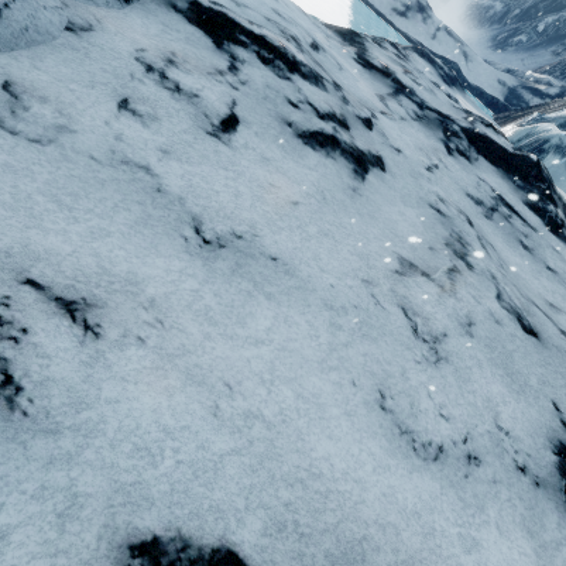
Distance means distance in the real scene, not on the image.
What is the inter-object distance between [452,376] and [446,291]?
1.80m

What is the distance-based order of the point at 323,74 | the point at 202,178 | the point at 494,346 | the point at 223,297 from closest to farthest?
the point at 223,297, the point at 202,178, the point at 494,346, the point at 323,74

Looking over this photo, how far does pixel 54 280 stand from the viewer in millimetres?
3088

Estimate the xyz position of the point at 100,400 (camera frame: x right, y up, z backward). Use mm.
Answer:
(-1150, -732, -2716)

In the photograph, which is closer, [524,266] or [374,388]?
[374,388]

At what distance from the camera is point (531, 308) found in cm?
861

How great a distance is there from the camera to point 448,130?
46.9 ft

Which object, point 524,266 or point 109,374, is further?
point 524,266

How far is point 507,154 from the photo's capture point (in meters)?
15.4

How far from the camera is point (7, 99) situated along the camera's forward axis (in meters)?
3.91

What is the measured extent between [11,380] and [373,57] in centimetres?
1621

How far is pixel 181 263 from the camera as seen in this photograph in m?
4.07

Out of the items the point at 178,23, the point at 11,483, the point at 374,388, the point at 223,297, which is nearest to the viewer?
the point at 11,483

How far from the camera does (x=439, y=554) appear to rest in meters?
3.83

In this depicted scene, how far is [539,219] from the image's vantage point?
46.2ft

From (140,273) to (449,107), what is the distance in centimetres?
1537

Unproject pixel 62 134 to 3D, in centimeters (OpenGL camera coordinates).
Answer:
(-213, 143, -408)

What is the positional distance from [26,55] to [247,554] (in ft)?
16.7

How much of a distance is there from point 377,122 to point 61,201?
350 inches

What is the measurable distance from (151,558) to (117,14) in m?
6.95

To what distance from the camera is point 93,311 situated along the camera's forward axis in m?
3.13

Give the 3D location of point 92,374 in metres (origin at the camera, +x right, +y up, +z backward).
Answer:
(-1.24, -0.59, -2.78)
